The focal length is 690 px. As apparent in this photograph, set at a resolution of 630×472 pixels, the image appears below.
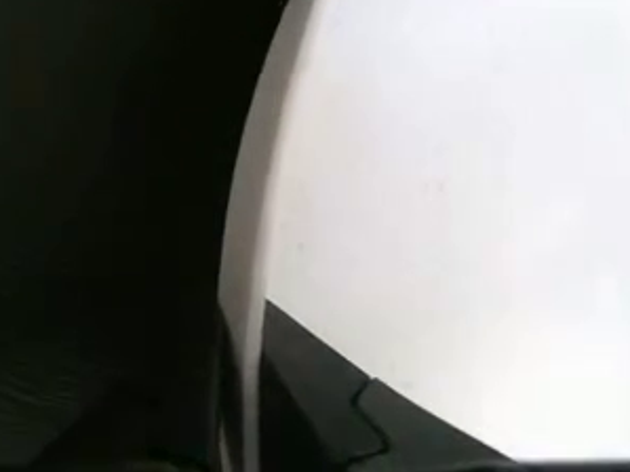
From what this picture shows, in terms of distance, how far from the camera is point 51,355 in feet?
0.375

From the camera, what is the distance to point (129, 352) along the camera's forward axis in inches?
4.85

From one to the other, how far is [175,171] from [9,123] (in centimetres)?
3.2

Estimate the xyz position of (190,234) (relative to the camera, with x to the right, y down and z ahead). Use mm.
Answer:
(-24, 0, 129)

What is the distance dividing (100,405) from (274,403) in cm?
2.0

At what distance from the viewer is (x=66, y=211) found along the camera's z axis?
0.375ft

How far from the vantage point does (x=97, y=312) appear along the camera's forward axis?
11.9 cm

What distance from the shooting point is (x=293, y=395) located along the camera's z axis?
72 millimetres

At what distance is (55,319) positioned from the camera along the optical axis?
0.114 meters

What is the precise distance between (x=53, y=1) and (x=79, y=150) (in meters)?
0.026

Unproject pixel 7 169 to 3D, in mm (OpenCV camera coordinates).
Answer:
(-52, -11, 107)

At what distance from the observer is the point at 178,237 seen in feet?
0.419

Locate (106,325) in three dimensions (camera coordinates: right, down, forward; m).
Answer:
(-0.038, 0.016, 0.120)

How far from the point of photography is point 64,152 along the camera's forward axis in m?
0.113

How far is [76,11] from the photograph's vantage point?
11.3cm
